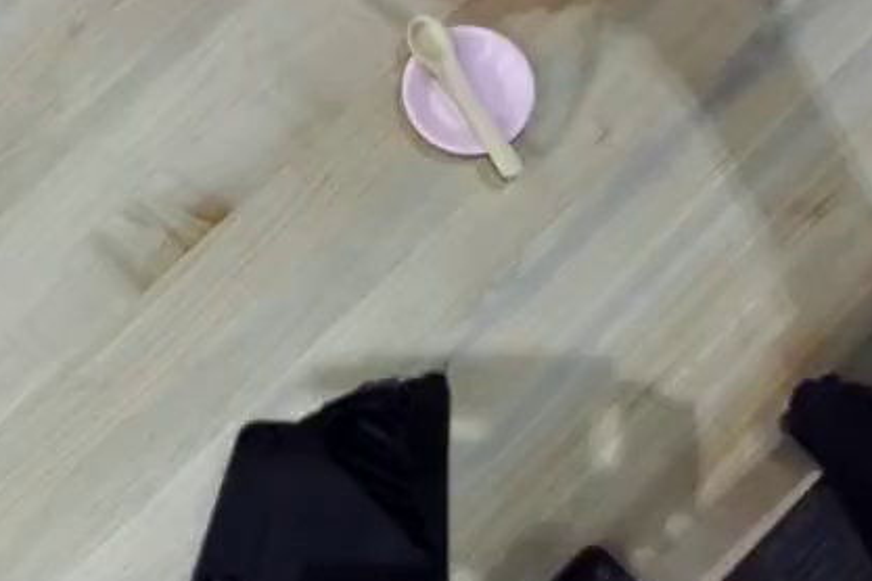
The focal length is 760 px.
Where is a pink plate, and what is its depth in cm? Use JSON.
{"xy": [492, 57], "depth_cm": 45.9}
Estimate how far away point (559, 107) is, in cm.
46.6
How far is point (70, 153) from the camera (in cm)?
44.8
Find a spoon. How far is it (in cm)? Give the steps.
Position in the image: (427, 34)
Edge pixels: (415, 17), (507, 179)
Span in the image = sqrt((507 - 415)^2 + (179 - 17)^2) = 186 px
Actual span: about 11.7 cm
Depth = focal length * actual span / span in the image = 760 * 11.7 / 186 = 47.8 cm
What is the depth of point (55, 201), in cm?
44.6
